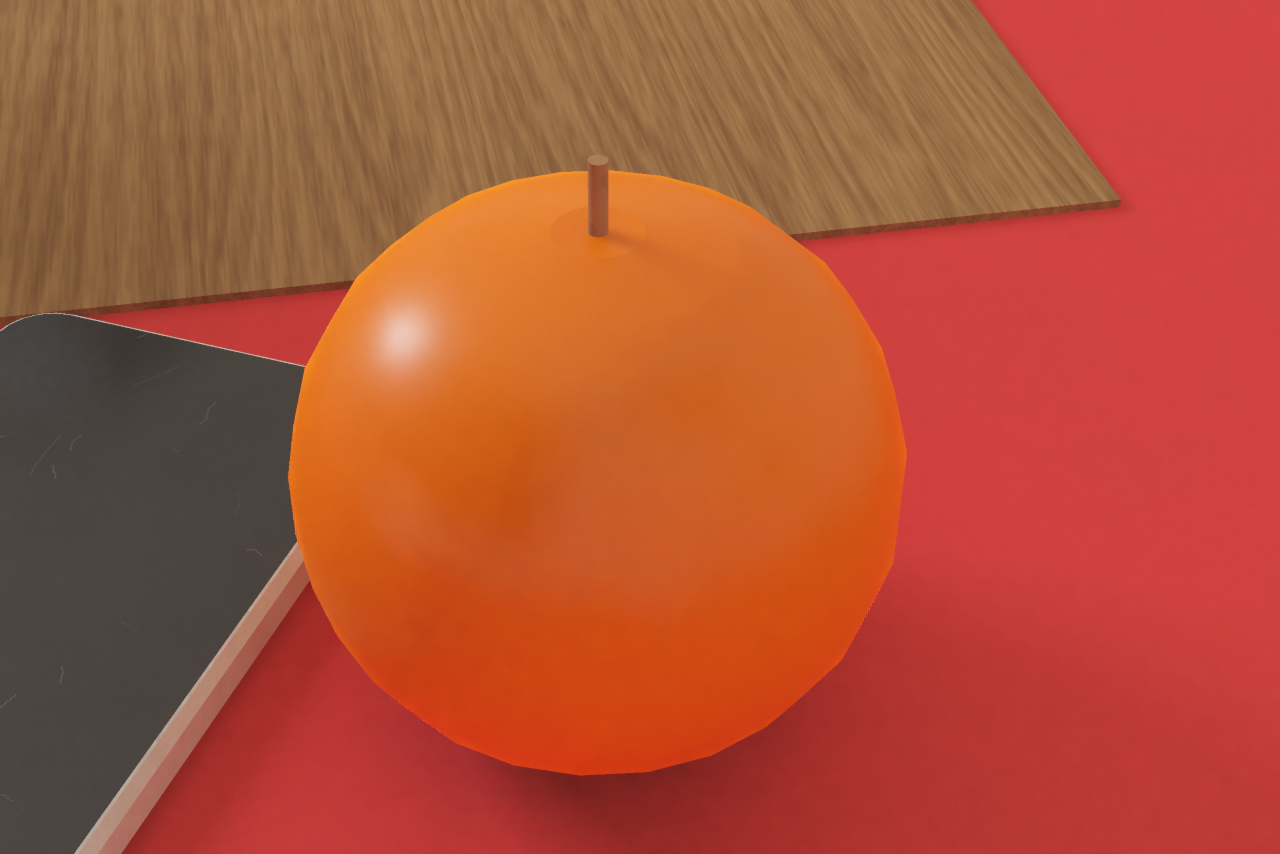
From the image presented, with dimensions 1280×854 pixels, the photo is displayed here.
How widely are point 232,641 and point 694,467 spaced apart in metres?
0.089

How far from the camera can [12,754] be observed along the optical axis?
0.857 ft

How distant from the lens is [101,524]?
298 millimetres

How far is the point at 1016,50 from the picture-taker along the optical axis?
44.0cm

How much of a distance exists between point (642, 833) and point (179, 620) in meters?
0.075

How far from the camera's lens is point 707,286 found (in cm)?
23.4

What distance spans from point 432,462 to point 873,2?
0.858 ft

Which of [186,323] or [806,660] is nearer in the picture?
[806,660]

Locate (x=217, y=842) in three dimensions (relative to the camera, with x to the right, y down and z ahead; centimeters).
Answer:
(-5.7, 5.6, 26.0)

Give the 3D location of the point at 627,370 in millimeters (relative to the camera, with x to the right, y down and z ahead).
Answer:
(-1, -7, 226)

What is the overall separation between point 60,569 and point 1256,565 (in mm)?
184

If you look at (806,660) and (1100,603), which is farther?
(1100,603)

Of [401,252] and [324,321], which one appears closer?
[401,252]

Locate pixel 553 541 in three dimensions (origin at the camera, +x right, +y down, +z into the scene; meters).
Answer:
(-0.010, 0.013, 0.223)

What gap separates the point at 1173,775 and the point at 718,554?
8.7cm

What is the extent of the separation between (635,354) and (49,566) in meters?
0.112

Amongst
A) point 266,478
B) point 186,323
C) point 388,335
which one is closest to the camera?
point 388,335

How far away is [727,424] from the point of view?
22.6 centimetres

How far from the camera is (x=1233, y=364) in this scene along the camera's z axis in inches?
13.67

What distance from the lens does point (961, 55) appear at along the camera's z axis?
434 mm

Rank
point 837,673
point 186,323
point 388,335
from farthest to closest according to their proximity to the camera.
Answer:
point 186,323 → point 837,673 → point 388,335

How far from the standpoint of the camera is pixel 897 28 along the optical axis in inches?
17.46

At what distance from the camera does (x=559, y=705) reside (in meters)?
0.233
